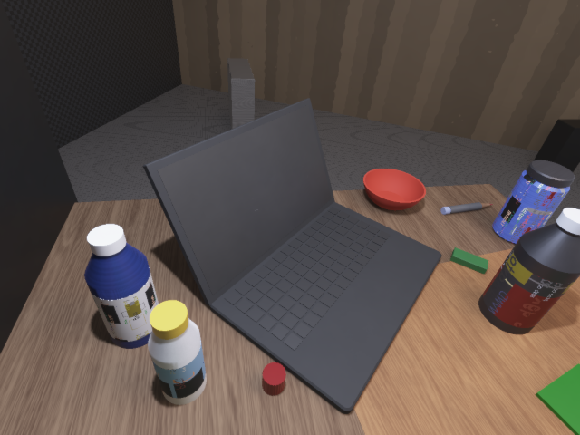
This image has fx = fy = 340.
How much distance separates the camera from the bottle at (120, 286)? No need to be exact.
Answer: 32 centimeters
depth of the surface at (553, 407)
No need to be exact.
Answer: 36 centimeters
what depth is the surface at (126, 155) at
No need to be exact.
Answer: 235 centimeters
Tell me if the surface at (169, 375) is farther away than the surface at (510, 313). Write 1 for yes and 0 for no.
Answer: 0
What depth does the camera see the cap at (274, 379) at? No need to be exact.
Answer: 35 centimeters
Depth comparison between the surface at (249, 95) and the surface at (161, 381): which is farther?
Answer: The surface at (249, 95)
Give the 3D distance separating the cap at (274, 379) and the surface at (169, 375). No need to be exact.
Answer: 10 centimeters
